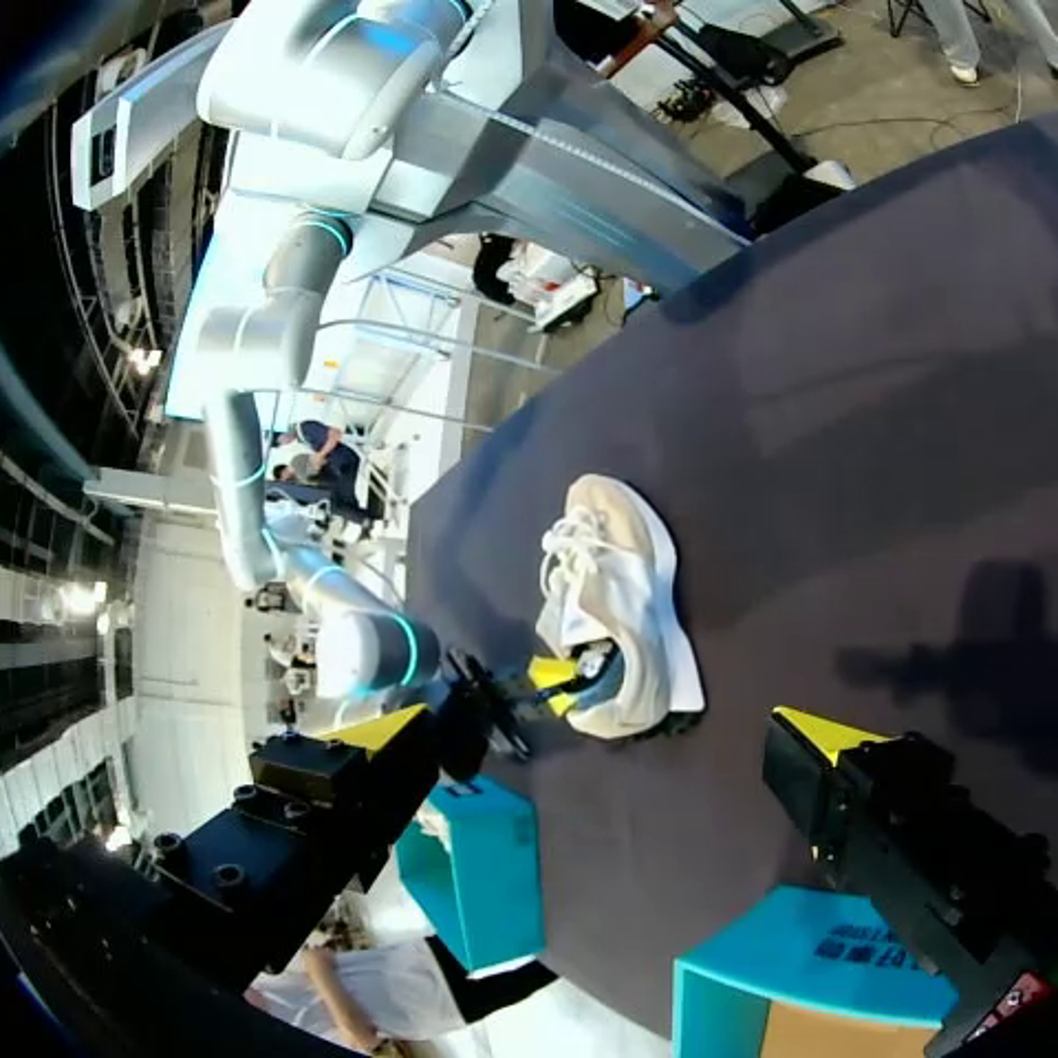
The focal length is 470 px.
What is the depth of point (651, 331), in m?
0.544
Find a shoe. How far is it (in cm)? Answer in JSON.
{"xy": [607, 598], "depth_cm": 41.6}
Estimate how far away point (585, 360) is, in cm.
64.9
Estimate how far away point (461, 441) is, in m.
3.086
